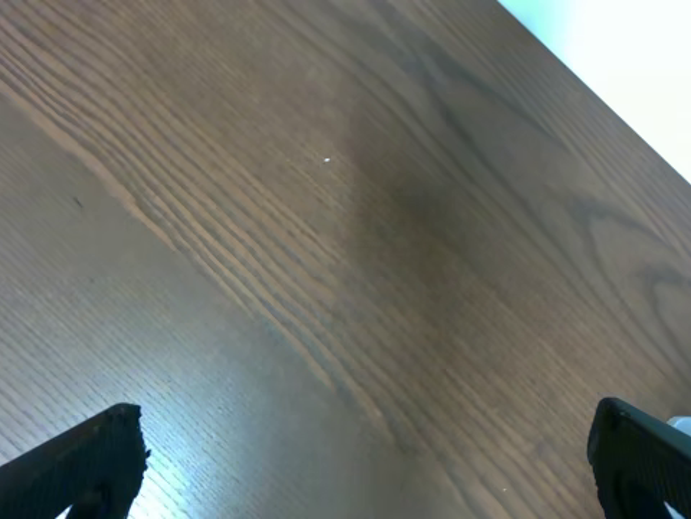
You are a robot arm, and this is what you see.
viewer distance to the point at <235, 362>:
0.341 metres.
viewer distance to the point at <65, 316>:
0.328 metres.
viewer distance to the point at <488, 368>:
0.369 metres.
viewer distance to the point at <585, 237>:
0.399 metres.
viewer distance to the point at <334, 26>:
0.392 metres.
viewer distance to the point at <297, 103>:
0.377 metres.
